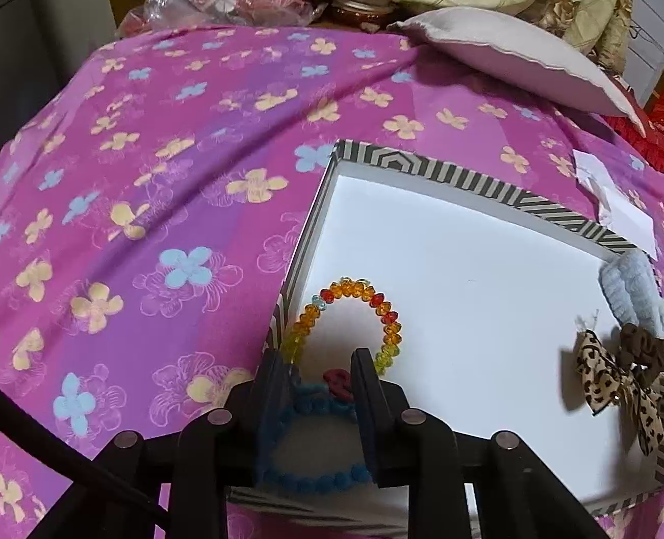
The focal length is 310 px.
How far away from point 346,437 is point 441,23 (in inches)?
18.49

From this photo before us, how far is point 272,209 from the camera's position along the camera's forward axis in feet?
0.731

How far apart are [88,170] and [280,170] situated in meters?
0.210

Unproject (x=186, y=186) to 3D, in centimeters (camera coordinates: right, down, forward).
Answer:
(-10.9, -6.3, 21.2)

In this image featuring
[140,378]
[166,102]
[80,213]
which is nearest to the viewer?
[140,378]

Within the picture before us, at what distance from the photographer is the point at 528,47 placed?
0.275 m

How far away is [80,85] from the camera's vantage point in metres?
0.320

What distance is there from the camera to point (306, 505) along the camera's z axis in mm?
124

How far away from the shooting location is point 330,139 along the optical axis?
269 mm

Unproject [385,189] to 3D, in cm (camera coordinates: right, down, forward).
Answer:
(4.1, -6.2, 23.5)

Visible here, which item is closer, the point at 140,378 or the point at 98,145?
the point at 140,378

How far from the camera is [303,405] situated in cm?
15.0

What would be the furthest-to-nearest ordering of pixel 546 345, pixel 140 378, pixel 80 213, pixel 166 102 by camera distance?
1. pixel 166 102
2. pixel 80 213
3. pixel 546 345
4. pixel 140 378

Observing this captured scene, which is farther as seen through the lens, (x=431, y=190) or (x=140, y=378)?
(x=431, y=190)

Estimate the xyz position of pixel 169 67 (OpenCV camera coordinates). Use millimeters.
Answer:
(-237, -304, 349)

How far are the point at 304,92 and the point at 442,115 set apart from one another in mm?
157

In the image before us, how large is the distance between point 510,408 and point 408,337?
0.084m

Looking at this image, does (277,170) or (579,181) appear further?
(579,181)

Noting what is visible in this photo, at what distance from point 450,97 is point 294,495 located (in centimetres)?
43.2

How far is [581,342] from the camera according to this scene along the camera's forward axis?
179 millimetres

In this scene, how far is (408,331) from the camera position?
0.592 ft

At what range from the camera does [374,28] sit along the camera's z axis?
554 millimetres

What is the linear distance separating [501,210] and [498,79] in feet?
1.143
